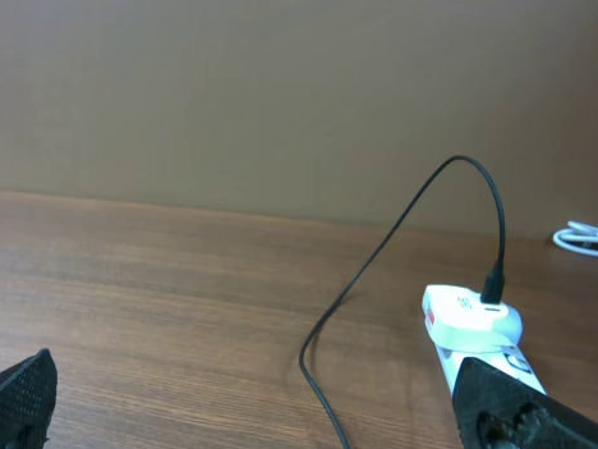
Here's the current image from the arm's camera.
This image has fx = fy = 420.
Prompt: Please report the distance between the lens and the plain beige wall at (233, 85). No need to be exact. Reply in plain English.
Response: The scene depth at the plain beige wall at (233, 85) is 568 millimeters.

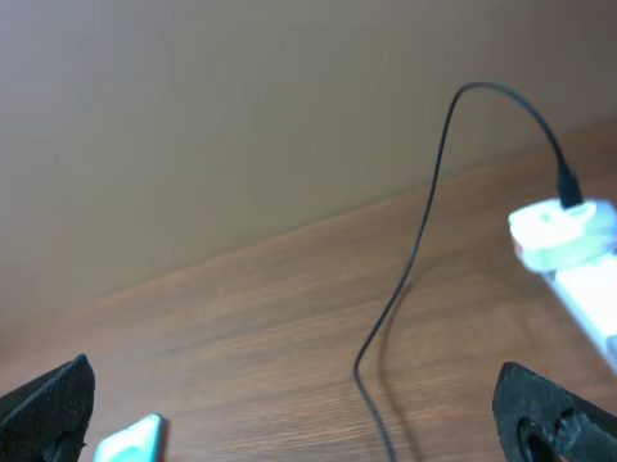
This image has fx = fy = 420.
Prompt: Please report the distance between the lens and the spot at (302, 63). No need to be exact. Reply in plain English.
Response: The scene depth at the spot at (302, 63) is 545 millimeters.

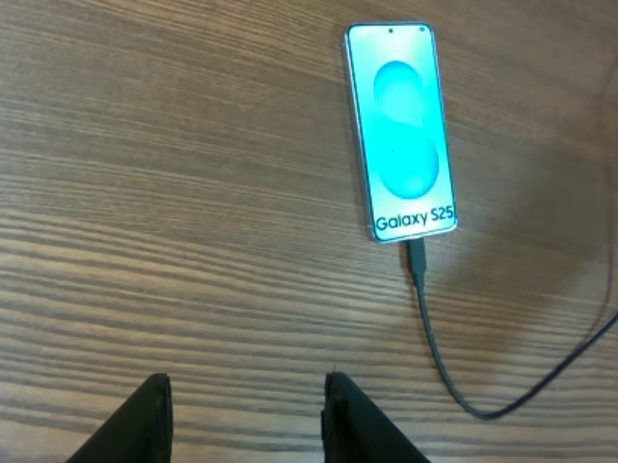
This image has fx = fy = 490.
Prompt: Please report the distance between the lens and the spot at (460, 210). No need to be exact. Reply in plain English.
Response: The scene depth at the spot at (460, 210) is 375 millimeters.

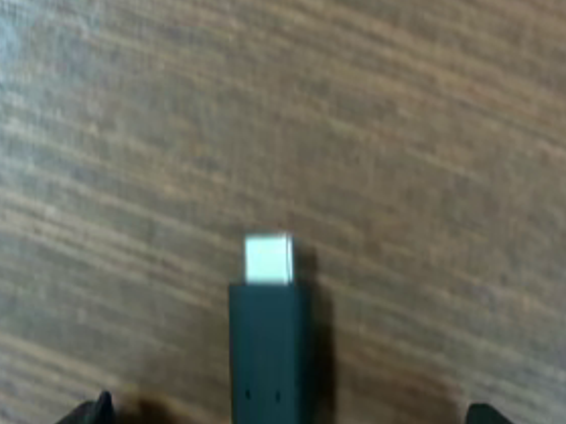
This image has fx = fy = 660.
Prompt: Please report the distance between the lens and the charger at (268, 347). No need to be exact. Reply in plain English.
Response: The scene depth at the charger at (268, 347) is 94 millimeters.

